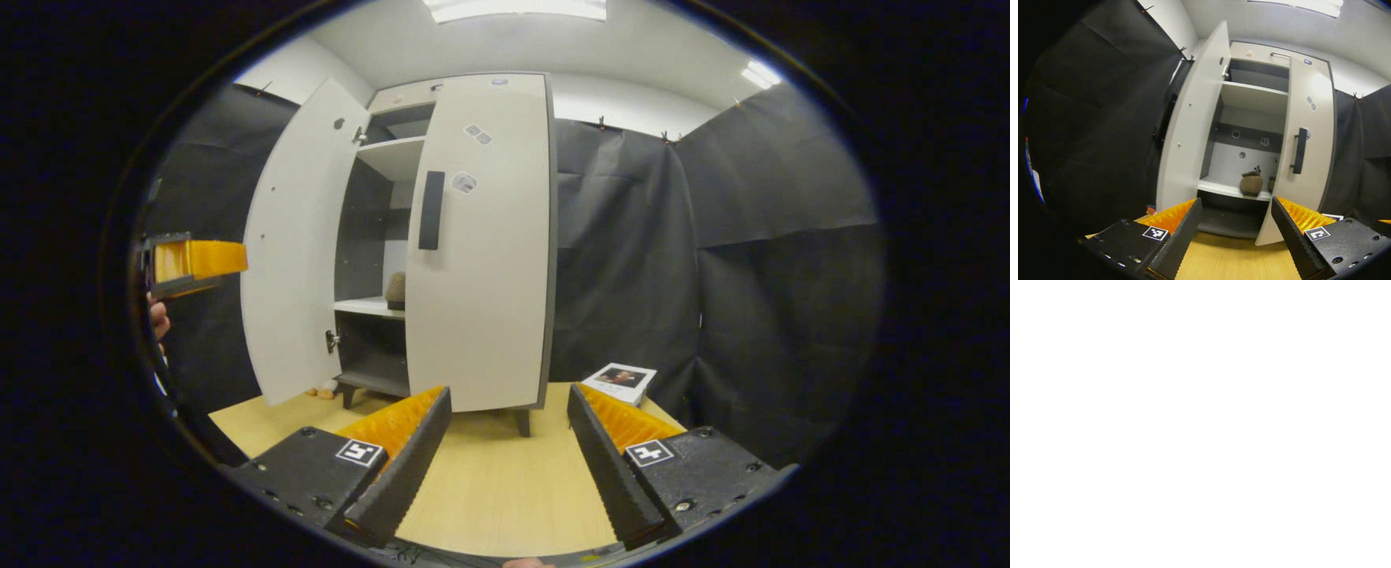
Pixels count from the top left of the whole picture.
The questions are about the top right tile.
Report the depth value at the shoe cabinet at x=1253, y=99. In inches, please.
24.1 inches
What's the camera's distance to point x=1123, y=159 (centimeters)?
81.9 centimeters
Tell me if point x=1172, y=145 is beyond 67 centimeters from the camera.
No
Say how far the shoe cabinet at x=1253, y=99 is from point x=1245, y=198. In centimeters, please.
48.5 centimeters
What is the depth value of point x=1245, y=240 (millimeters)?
500 millimeters
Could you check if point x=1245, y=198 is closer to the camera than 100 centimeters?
Yes
